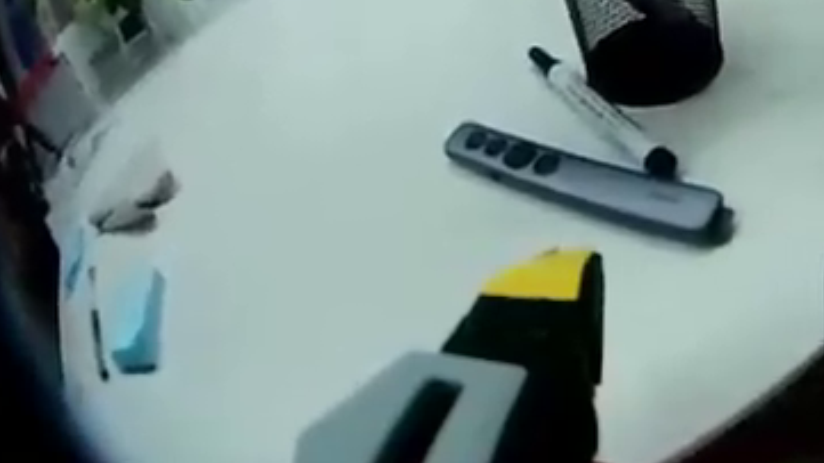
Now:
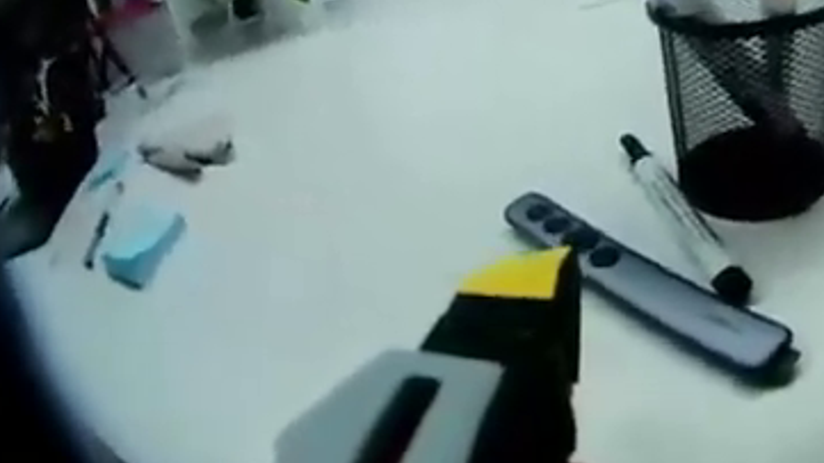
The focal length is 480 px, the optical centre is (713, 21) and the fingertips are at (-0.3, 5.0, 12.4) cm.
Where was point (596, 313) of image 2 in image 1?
[546, 213]
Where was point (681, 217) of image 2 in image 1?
[601, 113]
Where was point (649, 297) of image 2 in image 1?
[592, 190]
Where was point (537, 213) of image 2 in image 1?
[475, 140]
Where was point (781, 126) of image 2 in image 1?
[671, 16]
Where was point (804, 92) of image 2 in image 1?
out of view
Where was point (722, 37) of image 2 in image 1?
out of view
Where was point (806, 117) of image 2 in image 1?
[693, 5]
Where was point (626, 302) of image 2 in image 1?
[574, 197]
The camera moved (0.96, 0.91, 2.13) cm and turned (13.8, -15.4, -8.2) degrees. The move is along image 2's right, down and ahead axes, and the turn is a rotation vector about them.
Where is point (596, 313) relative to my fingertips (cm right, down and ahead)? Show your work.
Match in image 1: (546, 213)
Lens distortion: large, but it has little effect on this depth
Without the rotation = (546, 213) rotated by (-13.8, 15.4, 8.2) degrees = (634, 326)
Disparity in x = 634 - 596 = 38 px
Pixels from centre = 634 - 713 = -79 px
Depth = (focal length * move right - pixels from centre * move ahead) / disparity = (480 * 0.96 - (-79) * 2.13) / 38 = (460.8 - (-168.27)) / 38 = 629.07 / 38 = 16.6 cm
Right of the camera: about -4.8 cm
Down from the camera: about 12.0 cm
From the fingertips = (right, down, depth) - fingertips = (-4.8, 12.0, 16.6) - (-0.3, 5.0, 12.4) = (-4.5, 7.0, 4.2) cm
Between the fingers? no
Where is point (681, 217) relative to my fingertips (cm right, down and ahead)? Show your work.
Match in image 1: (601, 113)
Lens distortion: too large to triangulate
Depth: about 19.7 cm
Right of the camera: about -1.4 cm
Down from the camera: about 8.6 cm
From the fingertips = (right, down, depth) - fingertips = (-1.4, 8.6, 19.7) - (-0.3, 5.0, 12.4) = (-1.1, 3.6, 7.3) cm
Between the fingers? no
